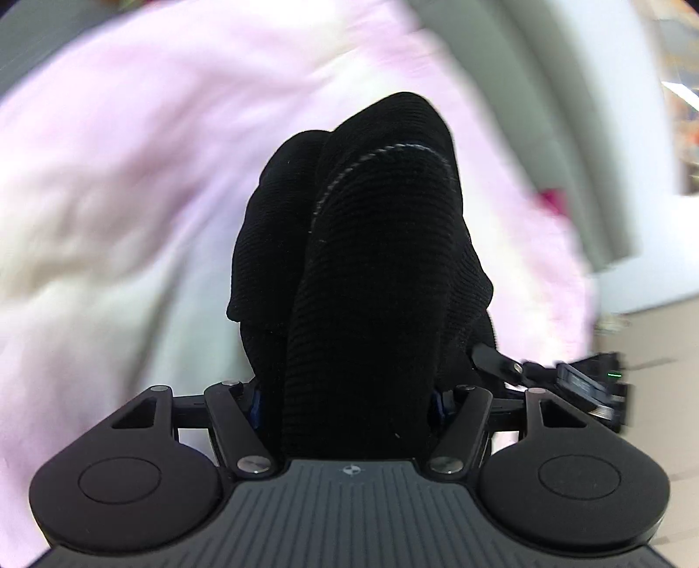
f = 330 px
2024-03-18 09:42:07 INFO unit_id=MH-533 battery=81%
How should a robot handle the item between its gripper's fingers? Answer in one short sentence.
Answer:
Keep a gentle but firm grip and move it slowly so the soft fabric doesn't slip or snag.
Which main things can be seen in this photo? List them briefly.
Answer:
Gripper, black fabric item, pastel bedding, grey padded panel
The spot at <214, 38>: how much farther than the bed at <131, 184>? A rough figure will do. Reply in plain English.
Answer:
Depth difference is 5 cm.
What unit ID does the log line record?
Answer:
MH-533
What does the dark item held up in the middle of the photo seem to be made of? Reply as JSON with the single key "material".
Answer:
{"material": "ribbed fabric"}
